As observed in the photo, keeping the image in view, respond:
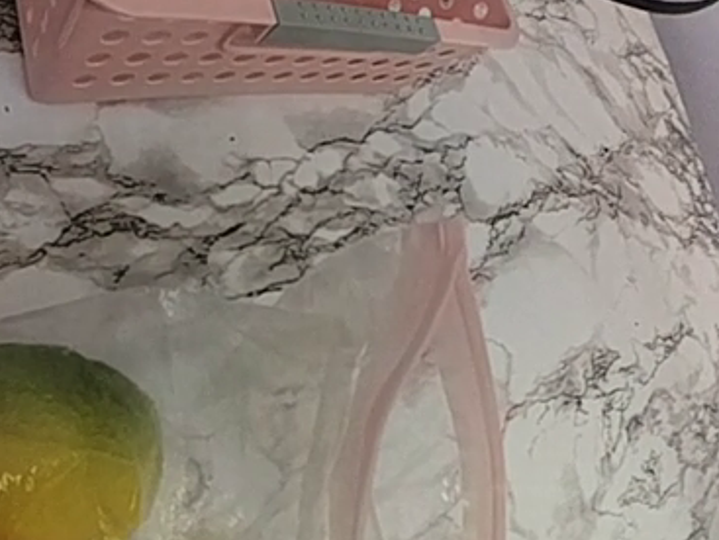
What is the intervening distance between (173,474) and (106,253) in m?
0.08

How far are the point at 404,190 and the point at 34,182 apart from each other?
18.2 centimetres

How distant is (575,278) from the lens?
0.41 m

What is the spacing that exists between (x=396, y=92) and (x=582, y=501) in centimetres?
26.1

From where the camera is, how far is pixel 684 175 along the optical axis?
1.956ft

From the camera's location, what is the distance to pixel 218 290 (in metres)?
0.26

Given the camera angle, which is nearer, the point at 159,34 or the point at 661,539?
the point at 159,34

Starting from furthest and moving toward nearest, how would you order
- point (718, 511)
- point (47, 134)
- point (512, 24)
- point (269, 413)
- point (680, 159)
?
point (680, 159) → point (718, 511) → point (512, 24) → point (269, 413) → point (47, 134)

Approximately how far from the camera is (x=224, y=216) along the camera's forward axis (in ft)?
0.87

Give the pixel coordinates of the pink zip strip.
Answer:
(479, 454)

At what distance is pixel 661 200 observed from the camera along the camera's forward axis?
542 millimetres

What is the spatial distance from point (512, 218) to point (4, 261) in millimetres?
281

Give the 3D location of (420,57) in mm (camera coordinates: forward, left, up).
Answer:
(284, -27, 95)

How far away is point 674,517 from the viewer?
1.422ft

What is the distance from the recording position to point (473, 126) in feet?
1.27

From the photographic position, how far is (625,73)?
0.57m

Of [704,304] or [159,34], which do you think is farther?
[704,304]

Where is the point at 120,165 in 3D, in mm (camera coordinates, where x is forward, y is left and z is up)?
(241, 91, 41)
